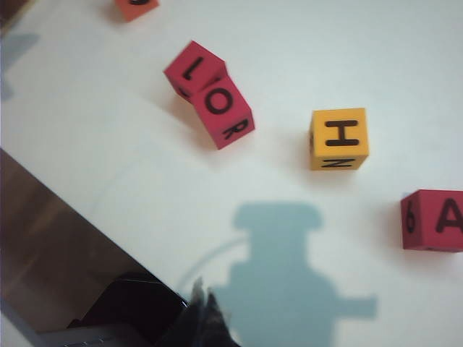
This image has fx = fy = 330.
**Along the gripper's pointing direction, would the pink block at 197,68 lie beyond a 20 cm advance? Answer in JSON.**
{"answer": true}

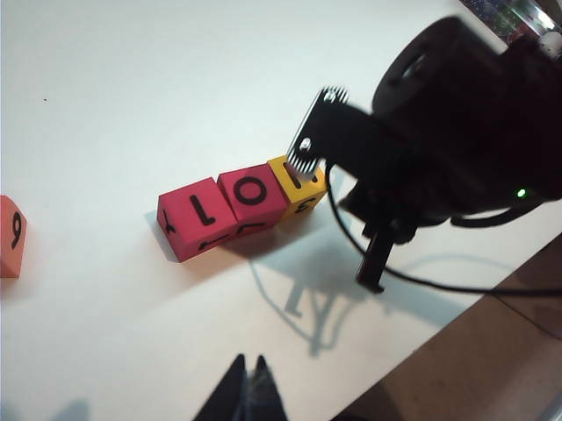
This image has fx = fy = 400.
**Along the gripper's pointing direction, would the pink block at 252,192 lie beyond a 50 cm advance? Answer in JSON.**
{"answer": false}

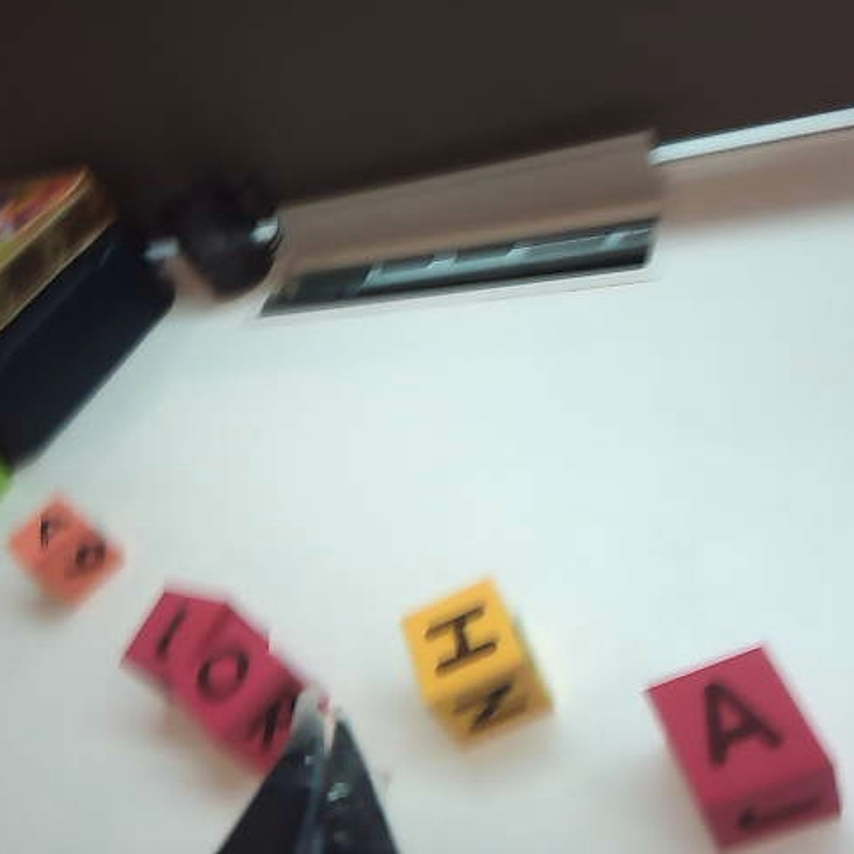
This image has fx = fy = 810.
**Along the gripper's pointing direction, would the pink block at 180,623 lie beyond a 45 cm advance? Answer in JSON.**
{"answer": false}

